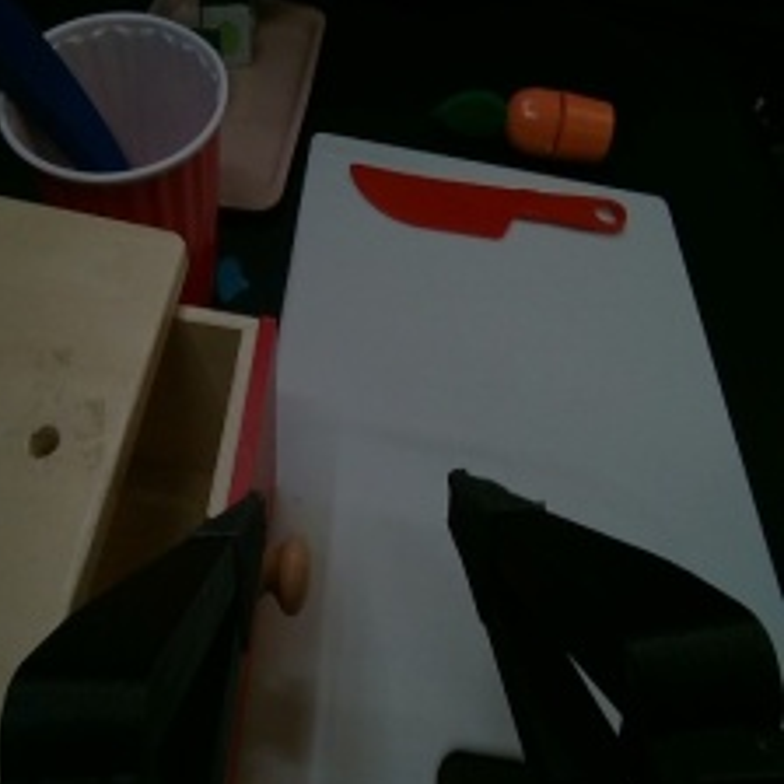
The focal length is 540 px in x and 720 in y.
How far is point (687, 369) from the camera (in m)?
0.327
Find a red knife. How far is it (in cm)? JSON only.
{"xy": [470, 208], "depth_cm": 37.7}
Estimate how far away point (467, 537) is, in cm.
13.3
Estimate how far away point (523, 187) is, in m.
0.393
